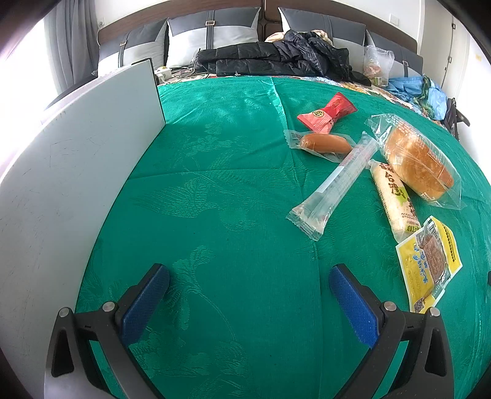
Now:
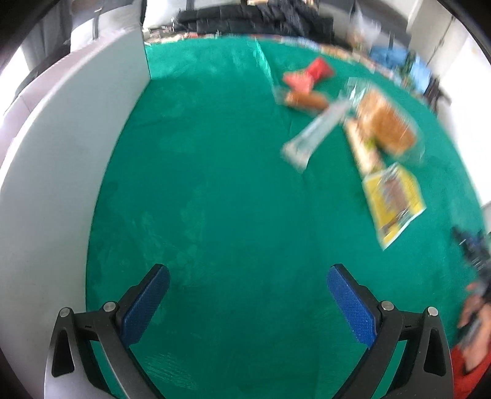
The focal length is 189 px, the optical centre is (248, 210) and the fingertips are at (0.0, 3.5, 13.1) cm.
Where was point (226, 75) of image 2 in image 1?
[235, 118]
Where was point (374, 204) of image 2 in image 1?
[408, 277]
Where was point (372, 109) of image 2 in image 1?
[402, 148]
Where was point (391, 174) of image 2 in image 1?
[427, 231]
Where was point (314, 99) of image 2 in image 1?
[333, 142]
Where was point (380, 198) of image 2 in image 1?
[416, 267]
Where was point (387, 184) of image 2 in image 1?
[424, 245]
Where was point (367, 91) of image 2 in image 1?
[394, 126]
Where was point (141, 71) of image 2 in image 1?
[152, 112]
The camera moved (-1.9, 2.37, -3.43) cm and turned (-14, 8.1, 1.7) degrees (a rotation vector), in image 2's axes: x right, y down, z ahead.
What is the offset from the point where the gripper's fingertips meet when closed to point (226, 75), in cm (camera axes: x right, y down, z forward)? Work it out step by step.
Match in image 1: (235, 118)
Lens distortion: too large to triangulate
Estimated depth: about 21.8 cm
Right of the camera: about -3.0 cm
Down from the camera: about -19.1 cm
Offset = (right, down, depth) - fingertips = (-3.0, -19.1, 21.8) - (0.0, 3.5, 13.1) = (-3.0, -22.6, 8.7) cm
Between the fingers? no
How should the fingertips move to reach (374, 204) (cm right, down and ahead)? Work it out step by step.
Match in image 1: (408, 277)
Lens distortion: too large to triangulate
Estimated depth: about 15.2 cm
Right of the camera: about 12.1 cm
Down from the camera: about -0.5 cm
Offset = (right, down, depth) - fingertips = (12.1, -0.5, 15.2) - (0.0, 3.5, 13.1) = (12.1, -4.0, 2.1) cm
Between the fingers? no
